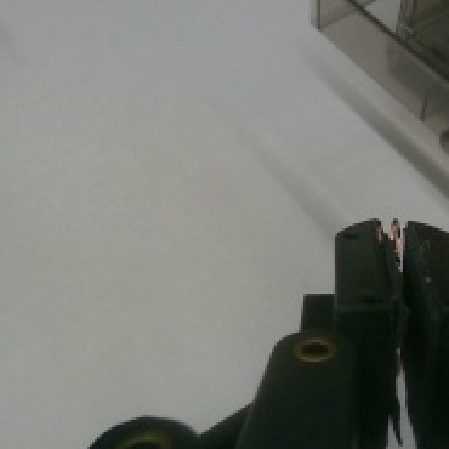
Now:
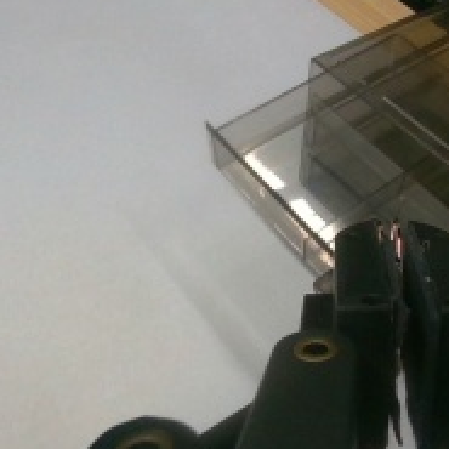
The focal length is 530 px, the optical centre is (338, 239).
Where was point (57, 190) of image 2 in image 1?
[134, 74]
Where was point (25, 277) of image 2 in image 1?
[108, 159]
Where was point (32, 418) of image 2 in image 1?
[125, 296]
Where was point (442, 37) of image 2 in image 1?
out of view
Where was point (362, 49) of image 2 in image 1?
out of view
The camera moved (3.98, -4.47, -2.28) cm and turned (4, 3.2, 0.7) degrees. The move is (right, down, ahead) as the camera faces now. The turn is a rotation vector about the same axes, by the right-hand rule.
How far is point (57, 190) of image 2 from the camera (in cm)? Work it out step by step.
In image 1: (134, 74)
Lens distortion: small
Corrected for the turn = (134, 74) rotated by (-4, -3.2, -0.7) degrees = (102, 113)
Disparity in y = 113 - 190 = -77 px
Pixels from centre = 113 - 239 = -126 px
Depth = (focal length * move down - pixels from centre * move ahead) / disparity = (530 * (-4.47) - (-126) * (-2.28)) / (-77) = (-2369.1 - 287.28) / (-77) = -2656.38 / (-77) = 34.5 cm
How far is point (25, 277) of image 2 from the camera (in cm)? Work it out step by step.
In image 1: (108, 159)
Lens distortion: small
Corrected for the turn = (108, 159) rotated by (-4, -3.2, -0.7) degrees = (73, 198)
Disparity in y = 198 - 277 = -79 px
Pixels from centre = 198 - 239 = -41 px
Depth = (focal length * move down - pixels from centre * move ahead) / disparity = (530 * (-4.47) - (-41) * (-2.28)) / (-79) = (-2369.1 - 93.48) / (-79) = -2462.58 / (-79) = 31.2 cm
